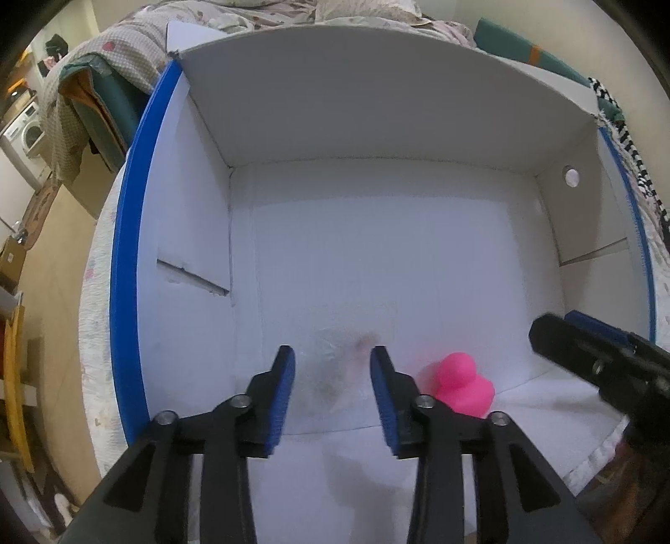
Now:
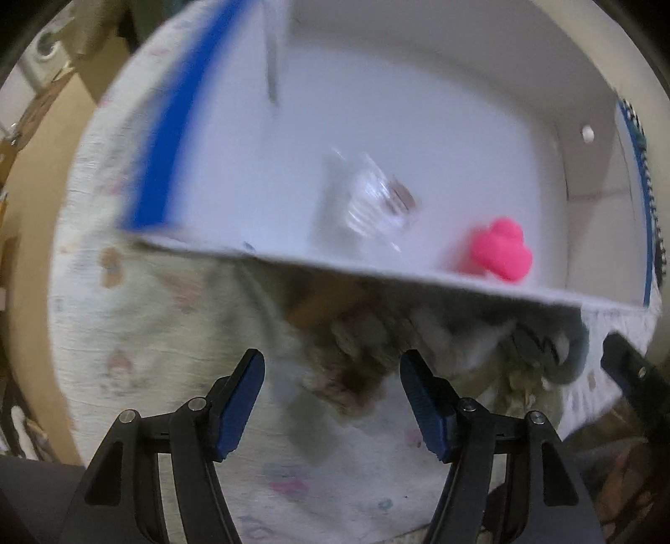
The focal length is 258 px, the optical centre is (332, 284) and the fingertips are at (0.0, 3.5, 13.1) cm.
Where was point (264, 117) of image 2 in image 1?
[217, 323]
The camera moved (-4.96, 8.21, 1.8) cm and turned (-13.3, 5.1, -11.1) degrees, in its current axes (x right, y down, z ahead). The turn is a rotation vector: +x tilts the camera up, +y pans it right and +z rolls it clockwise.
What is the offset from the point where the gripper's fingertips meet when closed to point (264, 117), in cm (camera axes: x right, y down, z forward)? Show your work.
In image 1: (217, 323)
Lens distortion: too large to triangulate
Depth ≈ 14.1 cm
Right of the camera ≈ -4.5 cm
Down from the camera ≈ -11.1 cm
From the fingertips = (right, down, depth) - fingertips = (-4.5, -11.1, 14.1) - (0.0, 3.5, 13.1) = (-4.5, -14.6, 1.0) cm
Is that point where the fingertips would close? no
